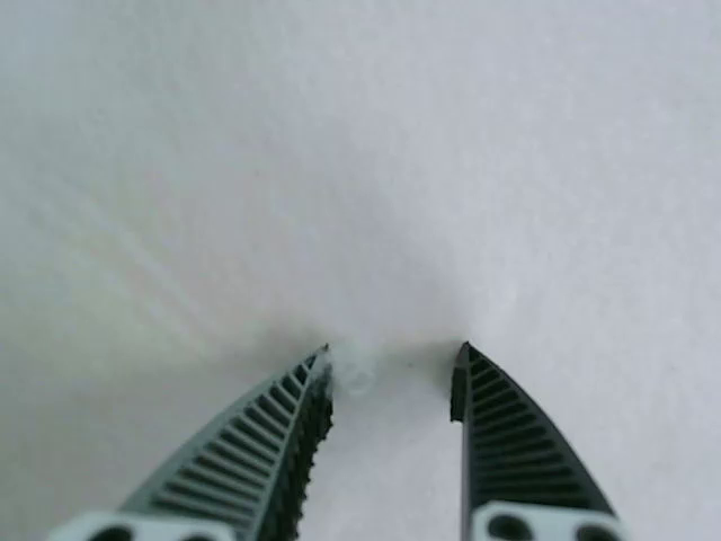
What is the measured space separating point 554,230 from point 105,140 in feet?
0.449

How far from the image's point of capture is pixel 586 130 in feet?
0.499

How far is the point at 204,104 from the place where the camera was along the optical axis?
150 mm

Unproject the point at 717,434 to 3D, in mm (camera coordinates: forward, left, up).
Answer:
(161, -113, -51)

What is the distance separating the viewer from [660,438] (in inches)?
6.34

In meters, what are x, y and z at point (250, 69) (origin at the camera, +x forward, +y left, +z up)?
(0.148, 0.032, 0.059)

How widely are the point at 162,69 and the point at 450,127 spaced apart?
8.6 centimetres

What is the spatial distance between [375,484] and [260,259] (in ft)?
0.266

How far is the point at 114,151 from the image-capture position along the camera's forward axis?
0.496ft

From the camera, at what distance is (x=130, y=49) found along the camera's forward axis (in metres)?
0.148

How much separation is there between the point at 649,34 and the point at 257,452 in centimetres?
15.6

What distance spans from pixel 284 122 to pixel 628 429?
143 millimetres

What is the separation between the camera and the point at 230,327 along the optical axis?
0.515 ft

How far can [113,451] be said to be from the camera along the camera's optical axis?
16.1 centimetres

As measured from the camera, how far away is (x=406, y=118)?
151 millimetres

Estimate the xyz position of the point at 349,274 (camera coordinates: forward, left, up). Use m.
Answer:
(0.156, 0.004, 0.000)

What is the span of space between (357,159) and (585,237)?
73mm

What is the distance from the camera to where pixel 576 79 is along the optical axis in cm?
15.1
